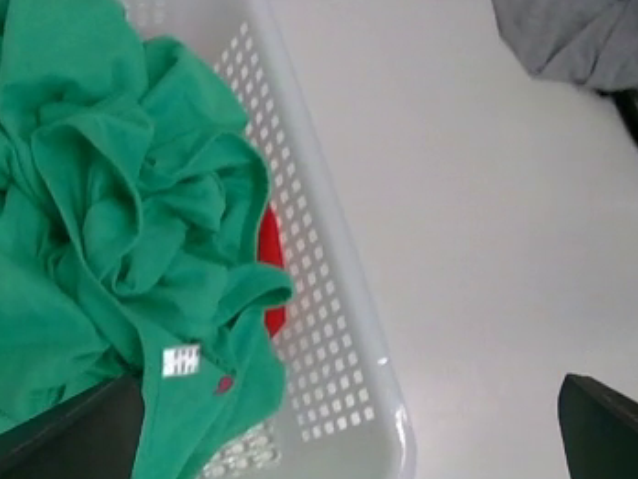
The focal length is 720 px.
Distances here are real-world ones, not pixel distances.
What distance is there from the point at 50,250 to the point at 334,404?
0.172m

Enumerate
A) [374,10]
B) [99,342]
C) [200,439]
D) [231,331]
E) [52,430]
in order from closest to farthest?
[52,430] < [99,342] < [200,439] < [231,331] < [374,10]

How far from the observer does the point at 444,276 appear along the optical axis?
533mm

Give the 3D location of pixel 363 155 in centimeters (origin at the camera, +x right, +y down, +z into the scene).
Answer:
(3.4, -6.2, 54.8)

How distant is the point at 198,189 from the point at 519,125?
32.6 cm

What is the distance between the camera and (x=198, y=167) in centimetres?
39.0

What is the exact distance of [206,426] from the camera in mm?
365

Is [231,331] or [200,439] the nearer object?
[200,439]

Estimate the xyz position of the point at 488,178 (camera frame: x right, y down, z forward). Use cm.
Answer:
(13.6, -4.8, 57.6)

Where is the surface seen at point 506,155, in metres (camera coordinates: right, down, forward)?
(0.154, -0.068, 0.591)

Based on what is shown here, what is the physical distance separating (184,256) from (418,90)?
0.296 m

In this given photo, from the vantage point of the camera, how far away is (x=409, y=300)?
1.695 ft

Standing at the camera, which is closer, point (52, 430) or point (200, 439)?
point (52, 430)

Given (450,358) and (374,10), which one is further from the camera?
(374,10)

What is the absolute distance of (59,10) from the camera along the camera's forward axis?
0.366m

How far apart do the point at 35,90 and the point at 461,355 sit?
0.324 m

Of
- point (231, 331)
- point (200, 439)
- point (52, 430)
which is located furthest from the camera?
point (231, 331)

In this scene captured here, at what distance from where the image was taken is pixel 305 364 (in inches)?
16.88

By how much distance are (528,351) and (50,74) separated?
1.225 feet

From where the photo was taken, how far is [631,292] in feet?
1.907

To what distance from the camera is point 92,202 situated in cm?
34.7

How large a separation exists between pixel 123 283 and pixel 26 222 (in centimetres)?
5.4

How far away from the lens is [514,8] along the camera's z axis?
2.109ft
